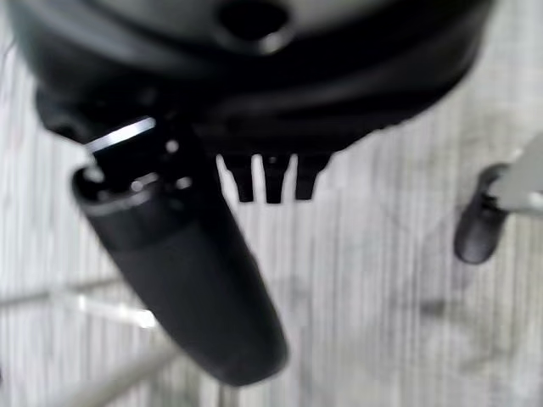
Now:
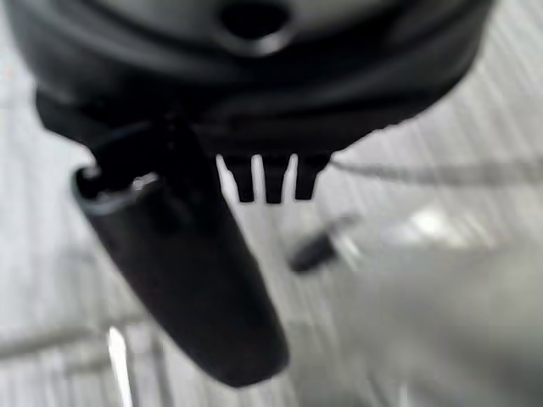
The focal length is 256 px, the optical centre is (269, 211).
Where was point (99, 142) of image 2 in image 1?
on the gripper
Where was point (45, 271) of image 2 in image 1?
hidden
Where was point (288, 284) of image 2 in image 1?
[376, 301]
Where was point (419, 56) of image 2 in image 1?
on the gripper
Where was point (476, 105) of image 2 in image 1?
out of view
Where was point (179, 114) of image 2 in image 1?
on the gripper
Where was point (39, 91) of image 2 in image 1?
on the gripper
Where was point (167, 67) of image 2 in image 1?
on the gripper
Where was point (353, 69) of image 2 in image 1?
on the gripper
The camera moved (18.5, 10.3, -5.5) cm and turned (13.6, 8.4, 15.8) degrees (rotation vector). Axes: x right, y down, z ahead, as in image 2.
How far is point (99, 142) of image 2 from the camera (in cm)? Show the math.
Match in image 1: it moves with the camera, so can't triangulate
Depth ≈ 4.5 cm
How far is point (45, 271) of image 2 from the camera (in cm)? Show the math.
Match in image 1: hidden, so can't triangulate
Depth ≈ 61.5 cm
